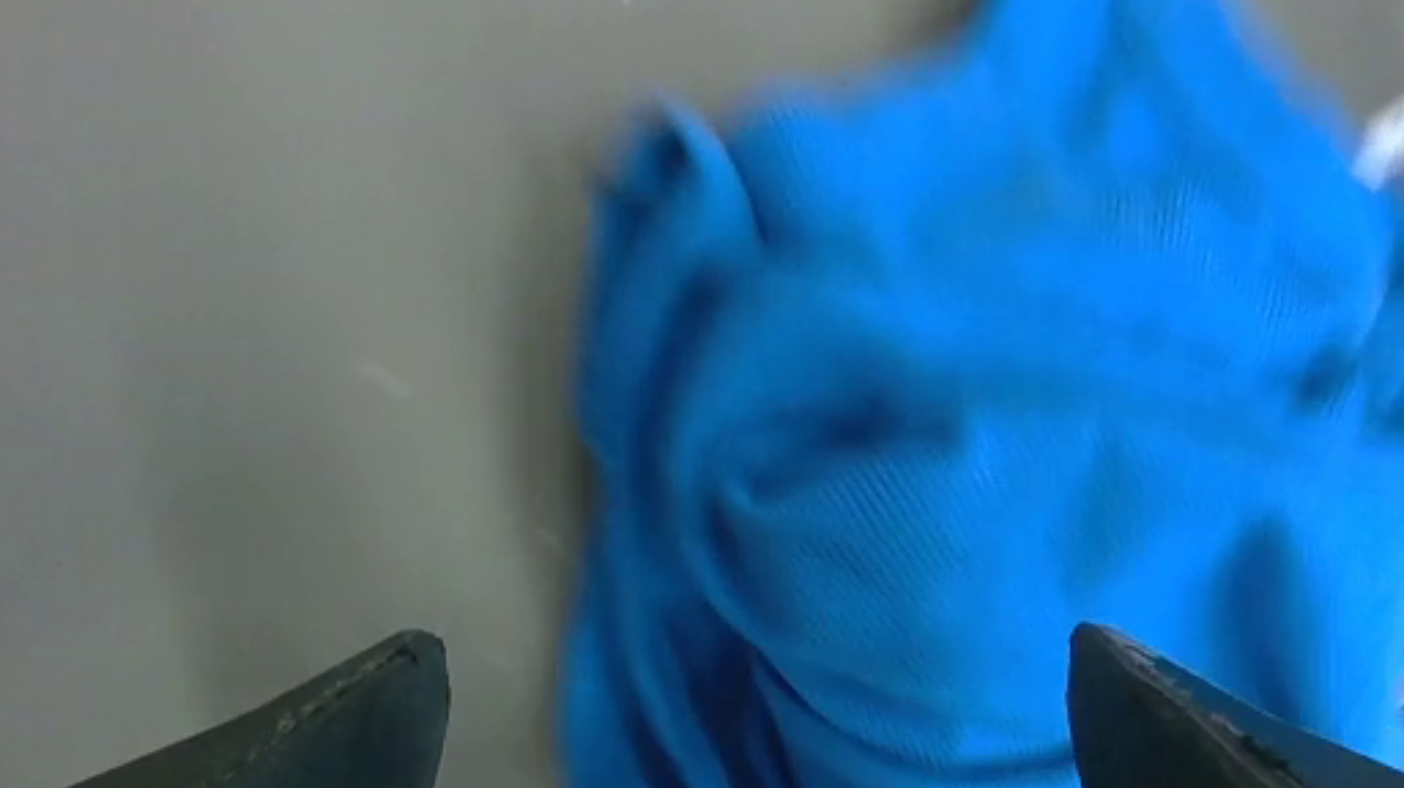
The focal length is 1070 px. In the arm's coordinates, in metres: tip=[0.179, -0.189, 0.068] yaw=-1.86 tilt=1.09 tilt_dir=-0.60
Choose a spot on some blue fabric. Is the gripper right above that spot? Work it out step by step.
Blue fabric: pixel (879, 433)
Going straight down, the gripper lands at: (626, 655)
Gap right in the image ≈ 0.034 m
Gap up in the image ≈ 0.037 m
Image right, in the arm's axes = (cos(yaw), sin(yaw)) = (cos(-1.86), sin(-1.86)) = (-0.285, -0.958)
Image up, in the arm's axes = (-sin(yaw), cos(yaw)) = (0.958, -0.285)
Move = gap right * image right + gap up * image up = 0.034 * (-0.285, -0.958) + 0.037 * (0.958, -0.285) = (0.026, -0.043) m
Target = tip + move = (0.179, -0.189) + (0.026, -0.043) = (0.205, -0.232) m
Length of the move = sqrt(0.026^2 + (-0.043)^2) = 0.050 m
Lined up (within 0.02 m)? 0.050 >= 0.02, so no
